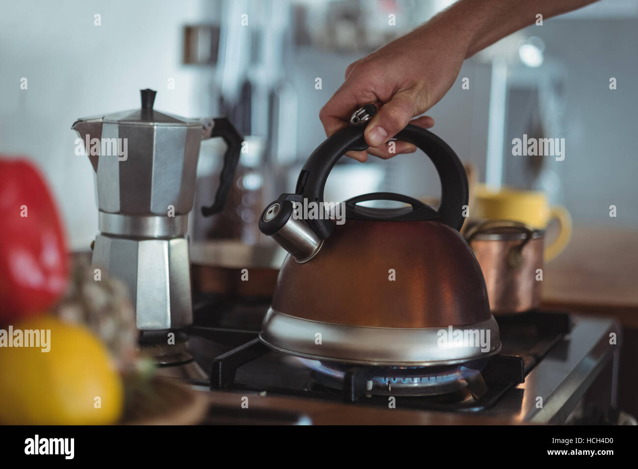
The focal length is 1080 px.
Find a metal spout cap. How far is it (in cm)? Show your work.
Position in the image: (289, 231)
Edge pixels: (266, 207), (314, 255)
Span in the image = √((314 − 266)² + (255 − 207)²) = 68 px
Actual span ≈ 5.3 cm
Distance from the camera = focal length × actual span / span in the image = 1080 × 5.3 / 68 = 84.2 cm
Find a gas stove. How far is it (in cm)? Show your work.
Position in the image: (473, 388)
Edge pixels: (161, 369), (614, 376)
Span in the image = √((614 − 161)² + (376 − 369)²) = 453 px
Actual span ≈ 36.1 cm
Distance from the camera = focal length × actual span / span in the image = 1080 × 36.1 / 453 = 86.1 cm
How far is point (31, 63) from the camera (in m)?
1.176
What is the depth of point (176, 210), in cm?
93.4
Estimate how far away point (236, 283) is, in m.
1.145
